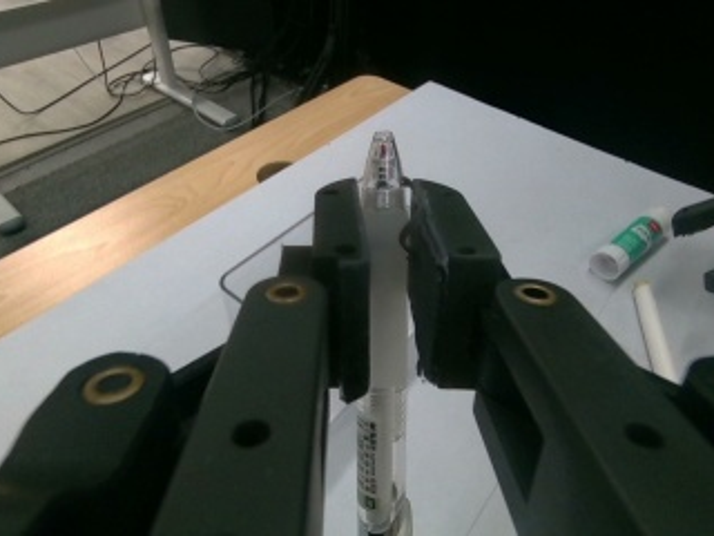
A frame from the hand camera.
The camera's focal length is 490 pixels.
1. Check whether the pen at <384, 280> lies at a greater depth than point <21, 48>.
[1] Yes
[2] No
[2] No
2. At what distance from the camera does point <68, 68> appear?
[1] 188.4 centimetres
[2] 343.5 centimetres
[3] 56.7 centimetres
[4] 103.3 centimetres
[1] 188.4 centimetres
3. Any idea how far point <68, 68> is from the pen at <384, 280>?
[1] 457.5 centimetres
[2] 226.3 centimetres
[2] 226.3 centimetres
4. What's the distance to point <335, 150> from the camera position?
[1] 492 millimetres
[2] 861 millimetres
[1] 492 millimetres
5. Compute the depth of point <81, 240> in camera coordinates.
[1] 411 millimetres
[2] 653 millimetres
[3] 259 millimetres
[1] 411 millimetres
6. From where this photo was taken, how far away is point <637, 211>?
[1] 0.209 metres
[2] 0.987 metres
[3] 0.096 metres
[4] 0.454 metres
[4] 0.454 metres
